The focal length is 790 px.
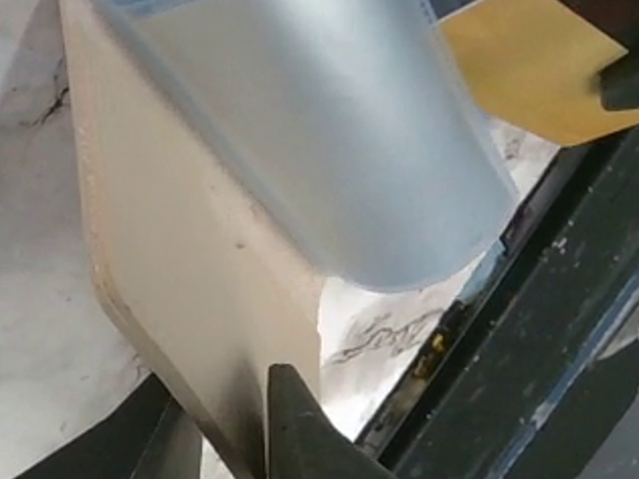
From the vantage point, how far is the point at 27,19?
14.4 cm

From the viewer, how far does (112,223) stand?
0.11 m

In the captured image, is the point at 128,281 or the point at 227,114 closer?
the point at 128,281

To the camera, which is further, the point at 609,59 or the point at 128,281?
the point at 609,59

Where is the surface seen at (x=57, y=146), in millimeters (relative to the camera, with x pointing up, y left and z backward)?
(19, 53, -158)

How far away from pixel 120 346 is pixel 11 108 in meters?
0.07

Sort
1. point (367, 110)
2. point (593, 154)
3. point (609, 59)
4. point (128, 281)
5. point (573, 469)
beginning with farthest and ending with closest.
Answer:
1. point (573, 469)
2. point (593, 154)
3. point (609, 59)
4. point (367, 110)
5. point (128, 281)

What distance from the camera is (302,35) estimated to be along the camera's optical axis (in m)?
0.14

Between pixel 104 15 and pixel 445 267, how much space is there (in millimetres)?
93

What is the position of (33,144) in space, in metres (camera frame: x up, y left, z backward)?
(0.019, 0.057, -0.155)

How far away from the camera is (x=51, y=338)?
6.93 inches

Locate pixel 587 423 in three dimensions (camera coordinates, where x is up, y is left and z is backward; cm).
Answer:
(-8.0, -11.6, -34.9)

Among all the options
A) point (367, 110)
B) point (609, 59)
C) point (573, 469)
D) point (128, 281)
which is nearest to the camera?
point (128, 281)

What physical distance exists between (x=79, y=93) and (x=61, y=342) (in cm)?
7.5

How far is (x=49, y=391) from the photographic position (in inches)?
7.17

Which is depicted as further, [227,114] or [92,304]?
[92,304]

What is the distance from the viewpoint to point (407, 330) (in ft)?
0.82

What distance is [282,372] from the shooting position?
0.13 meters

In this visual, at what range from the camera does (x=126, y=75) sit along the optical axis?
0.453 ft

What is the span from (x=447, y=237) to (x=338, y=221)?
26mm

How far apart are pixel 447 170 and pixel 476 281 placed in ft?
0.37

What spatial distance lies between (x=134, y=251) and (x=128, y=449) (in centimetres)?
3.0

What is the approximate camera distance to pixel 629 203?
0.29 m
